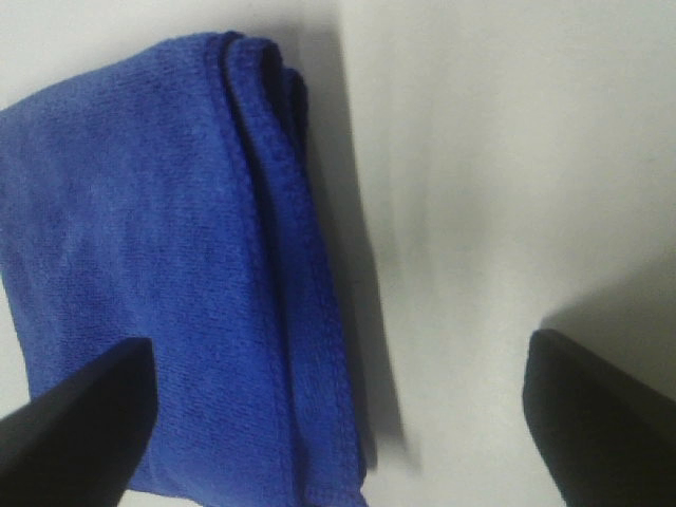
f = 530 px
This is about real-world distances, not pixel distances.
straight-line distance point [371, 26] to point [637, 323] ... 0.100 m
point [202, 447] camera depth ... 0.166 m
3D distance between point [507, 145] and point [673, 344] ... 0.059 m
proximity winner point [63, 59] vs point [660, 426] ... point [660, 426]
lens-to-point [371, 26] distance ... 0.144 m
